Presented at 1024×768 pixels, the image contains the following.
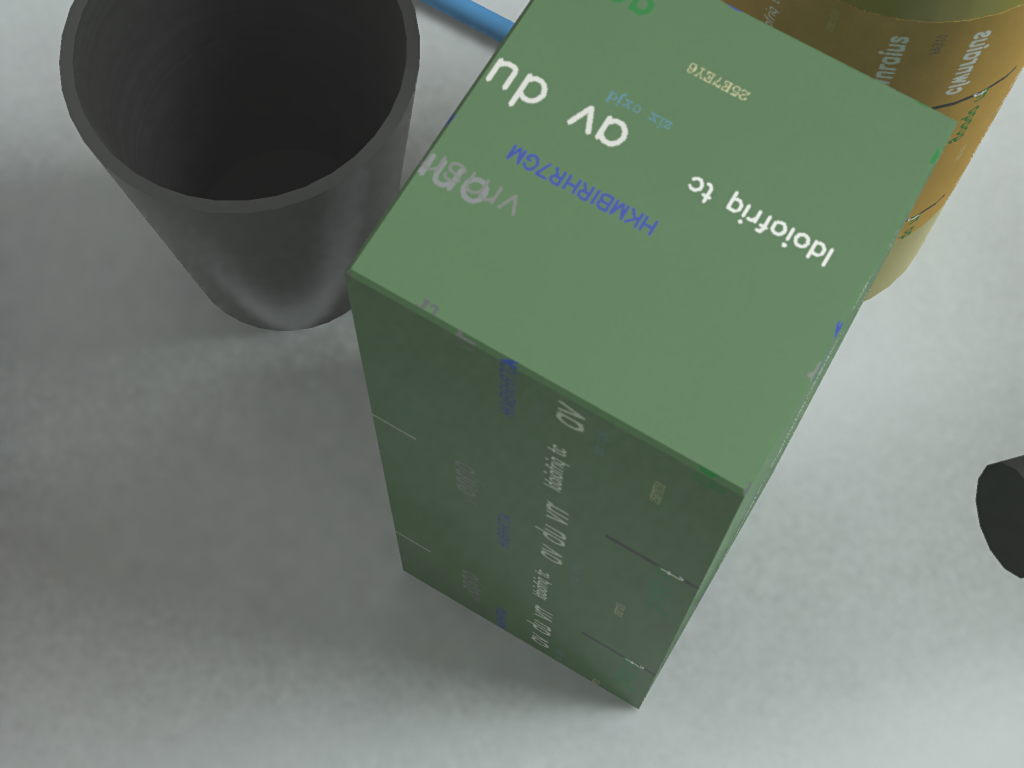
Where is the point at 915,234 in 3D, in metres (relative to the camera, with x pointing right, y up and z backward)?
(0.103, 0.038, -0.445)

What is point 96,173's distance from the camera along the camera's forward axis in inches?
19.19

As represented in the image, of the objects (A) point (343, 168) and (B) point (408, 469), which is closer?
(B) point (408, 469)

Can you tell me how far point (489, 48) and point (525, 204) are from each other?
242mm

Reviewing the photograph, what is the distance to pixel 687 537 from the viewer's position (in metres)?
0.29

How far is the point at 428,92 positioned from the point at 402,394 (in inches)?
8.17

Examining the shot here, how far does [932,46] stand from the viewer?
1.125ft

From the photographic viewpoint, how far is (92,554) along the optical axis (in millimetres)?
451

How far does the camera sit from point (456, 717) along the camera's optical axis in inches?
17.23

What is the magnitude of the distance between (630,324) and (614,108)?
3.7 centimetres

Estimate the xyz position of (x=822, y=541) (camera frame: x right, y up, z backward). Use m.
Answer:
(0.081, -0.041, -0.454)

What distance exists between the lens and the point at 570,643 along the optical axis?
0.41 metres

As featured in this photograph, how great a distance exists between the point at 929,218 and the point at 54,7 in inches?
10.08

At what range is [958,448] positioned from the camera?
18.24 inches

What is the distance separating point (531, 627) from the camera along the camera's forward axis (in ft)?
1.39

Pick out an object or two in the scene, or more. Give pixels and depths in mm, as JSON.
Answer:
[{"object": "cup", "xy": [250, 135], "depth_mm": 477}]

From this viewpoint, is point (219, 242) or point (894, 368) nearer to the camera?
point (219, 242)
